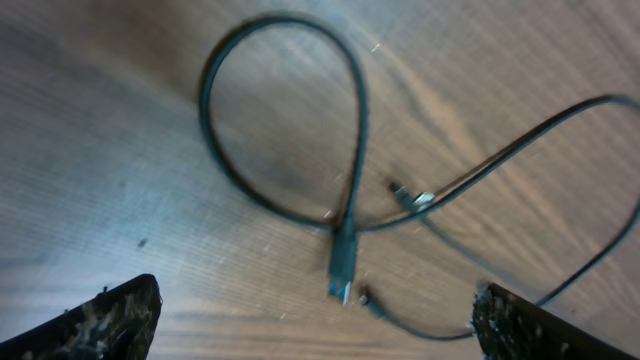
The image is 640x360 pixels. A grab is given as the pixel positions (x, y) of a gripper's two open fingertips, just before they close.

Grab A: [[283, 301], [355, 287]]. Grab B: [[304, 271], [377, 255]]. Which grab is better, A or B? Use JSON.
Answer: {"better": "B", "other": "slips"}

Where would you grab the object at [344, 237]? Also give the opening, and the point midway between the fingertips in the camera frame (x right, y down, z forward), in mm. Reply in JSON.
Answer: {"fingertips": [[303, 271], [377, 258]], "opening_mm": 48, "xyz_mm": [13, 52, 199]}

